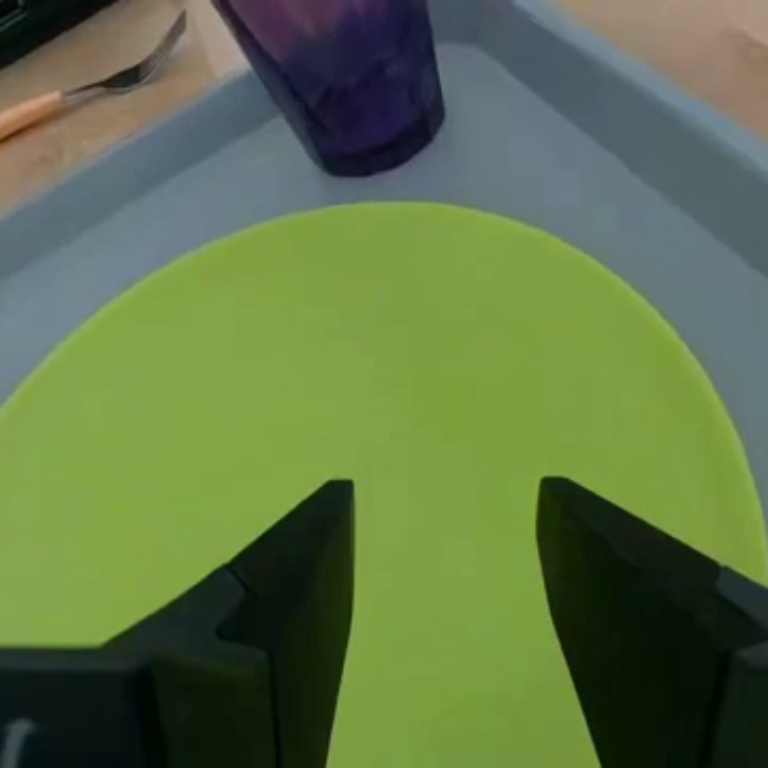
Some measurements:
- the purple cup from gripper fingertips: 0.202 m
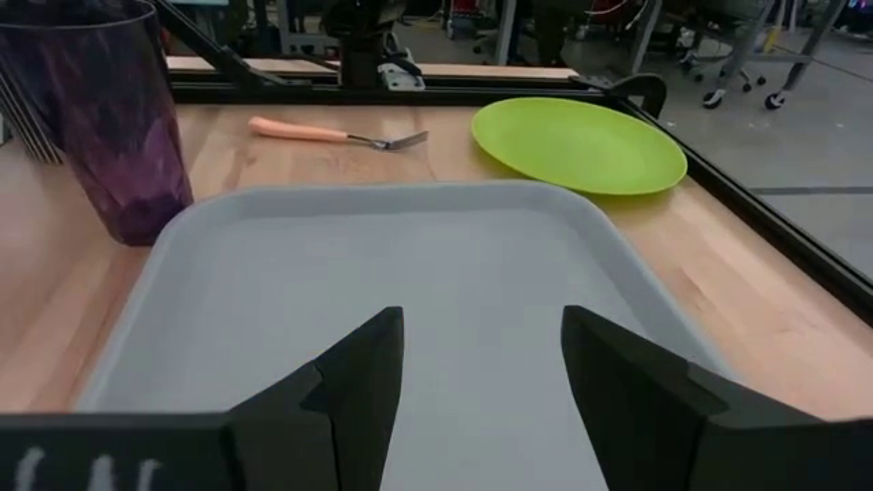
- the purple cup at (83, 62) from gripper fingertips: 0.288 m
